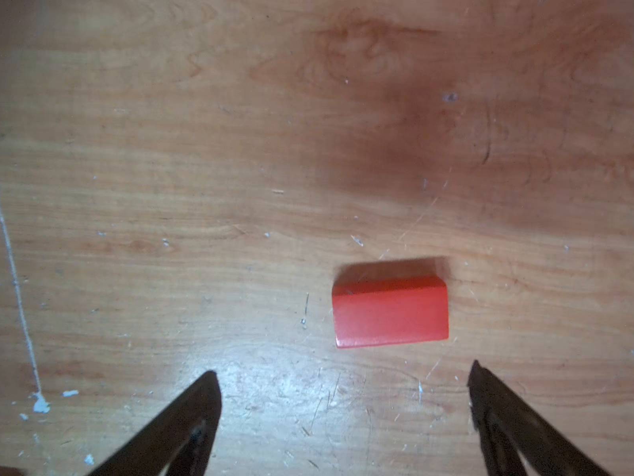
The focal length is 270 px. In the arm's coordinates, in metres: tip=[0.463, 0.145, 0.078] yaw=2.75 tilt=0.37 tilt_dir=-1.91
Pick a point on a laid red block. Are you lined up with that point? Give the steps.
Laid red block: at (397, 311)
Going straight down, the gripper lands at: (350, 324)
Offset right in the image ≈ 0.025 m
Offset up in the image ≈ 0.007 m
Image right, in the arm's axes = (cos(yaw), sin(yaw)) = (cos(2.75), sin(2.75)) = (-0.924, 0.382)
Image up, in the arm's axes = (-sin(yaw), cos(yaw)) = (-0.382, -0.924)
Move = offset right · image right + offset up · image up = 0.025 · (-0.924, 0.382) + 0.007 · (-0.382, -0.924) = (-0.026, 0.003) m
New position = tip + move = (0.463, 0.145) + (-0.026, 0.003) = (0.437, 0.148) m
Distance to move = √((-0.026)² + 0.003²) = 0.026 m
Lined up (within 0.02 m)? 0.026 ≥ 0.02, so no
